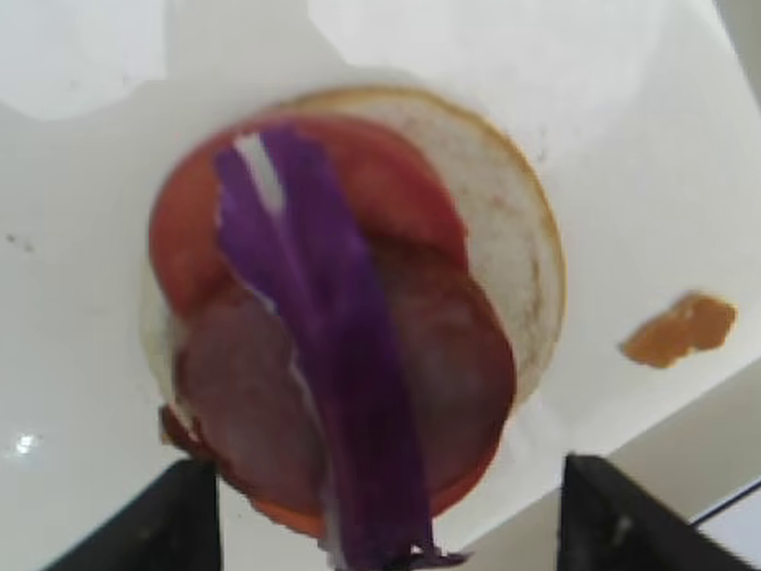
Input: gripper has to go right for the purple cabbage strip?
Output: No
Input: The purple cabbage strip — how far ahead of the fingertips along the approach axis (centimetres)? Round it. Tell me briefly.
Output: 2cm or so.
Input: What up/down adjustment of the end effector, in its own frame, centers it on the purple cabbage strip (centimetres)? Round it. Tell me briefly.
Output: 4cm up in the wrist view.
